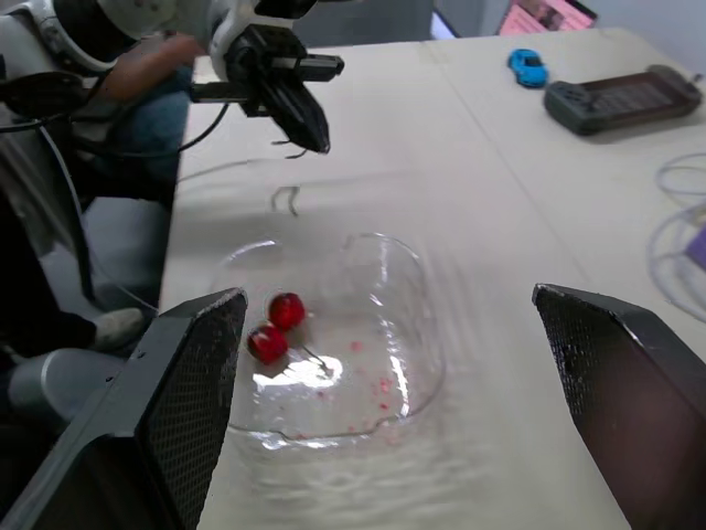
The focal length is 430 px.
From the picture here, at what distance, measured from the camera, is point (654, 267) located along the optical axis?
0.401 m

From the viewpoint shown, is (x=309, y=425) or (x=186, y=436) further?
(x=309, y=425)

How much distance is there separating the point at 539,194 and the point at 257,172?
0.317 m

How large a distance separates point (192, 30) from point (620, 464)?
0.354 m

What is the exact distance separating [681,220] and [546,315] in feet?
1.491

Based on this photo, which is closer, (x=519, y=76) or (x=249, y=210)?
(x=249, y=210)

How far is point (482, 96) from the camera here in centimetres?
61.6

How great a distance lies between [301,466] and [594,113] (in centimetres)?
51.5

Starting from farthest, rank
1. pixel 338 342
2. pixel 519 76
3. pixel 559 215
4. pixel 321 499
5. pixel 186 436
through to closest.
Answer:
1. pixel 519 76
2. pixel 559 215
3. pixel 338 342
4. pixel 321 499
5. pixel 186 436

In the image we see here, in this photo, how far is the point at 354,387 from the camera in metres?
0.331

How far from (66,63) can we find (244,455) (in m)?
0.326

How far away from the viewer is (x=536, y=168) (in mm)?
504

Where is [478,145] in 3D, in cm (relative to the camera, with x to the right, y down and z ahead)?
(15.3, -14.9, 53.5)

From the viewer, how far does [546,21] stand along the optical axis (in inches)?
36.95

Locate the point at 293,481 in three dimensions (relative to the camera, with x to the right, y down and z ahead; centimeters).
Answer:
(-3.9, 14.1, 28.3)

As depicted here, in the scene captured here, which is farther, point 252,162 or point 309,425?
point 252,162

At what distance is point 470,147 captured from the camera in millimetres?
531

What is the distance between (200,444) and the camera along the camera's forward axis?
0.238ft

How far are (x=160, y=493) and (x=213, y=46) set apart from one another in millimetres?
321

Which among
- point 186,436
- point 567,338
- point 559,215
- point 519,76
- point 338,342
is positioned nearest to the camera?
point 186,436

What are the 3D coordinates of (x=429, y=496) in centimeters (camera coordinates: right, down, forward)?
(4.8, 14.7, 27.7)

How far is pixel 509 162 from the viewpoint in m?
0.511

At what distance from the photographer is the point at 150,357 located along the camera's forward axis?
6.6cm
